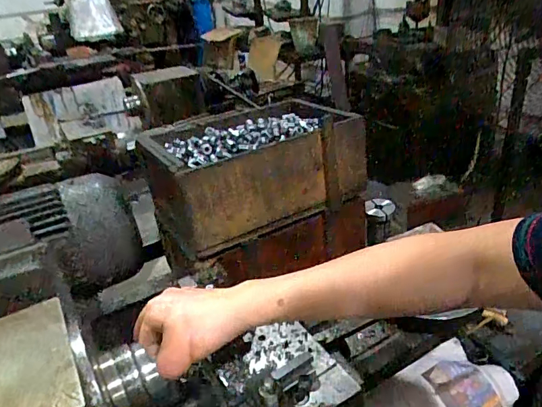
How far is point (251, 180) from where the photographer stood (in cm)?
69.0

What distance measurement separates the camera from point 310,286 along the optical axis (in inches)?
15.39

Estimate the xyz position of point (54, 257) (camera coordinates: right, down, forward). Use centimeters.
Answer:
(-31.7, 7.9, 66.6)

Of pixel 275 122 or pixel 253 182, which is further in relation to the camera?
pixel 275 122

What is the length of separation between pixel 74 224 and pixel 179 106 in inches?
35.52

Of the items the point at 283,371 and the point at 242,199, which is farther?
the point at 242,199

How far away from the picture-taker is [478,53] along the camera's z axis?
0.717 meters

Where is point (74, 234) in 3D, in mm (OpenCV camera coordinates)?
(-296, 47, 681)

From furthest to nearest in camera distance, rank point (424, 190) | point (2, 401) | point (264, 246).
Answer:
1. point (424, 190)
2. point (264, 246)
3. point (2, 401)

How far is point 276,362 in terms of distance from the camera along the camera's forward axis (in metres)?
0.479

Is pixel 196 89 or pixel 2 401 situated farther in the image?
pixel 196 89

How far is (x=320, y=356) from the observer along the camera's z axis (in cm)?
47.5

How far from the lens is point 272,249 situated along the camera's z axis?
0.779 metres

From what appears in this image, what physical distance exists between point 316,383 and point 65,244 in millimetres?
436

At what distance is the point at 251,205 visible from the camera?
70.3 centimetres

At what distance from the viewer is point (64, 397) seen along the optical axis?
0.354 metres

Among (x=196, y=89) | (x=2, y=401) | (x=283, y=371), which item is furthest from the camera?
(x=196, y=89)

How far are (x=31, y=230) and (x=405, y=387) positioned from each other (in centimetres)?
59.0

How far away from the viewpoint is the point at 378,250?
1.312 ft

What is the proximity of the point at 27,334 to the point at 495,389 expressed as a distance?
1.985ft

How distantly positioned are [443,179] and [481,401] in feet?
1.521

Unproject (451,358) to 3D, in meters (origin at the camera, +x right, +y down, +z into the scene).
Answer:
(0.281, 0.242, 0.659)

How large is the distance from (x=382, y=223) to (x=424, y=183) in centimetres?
12.5
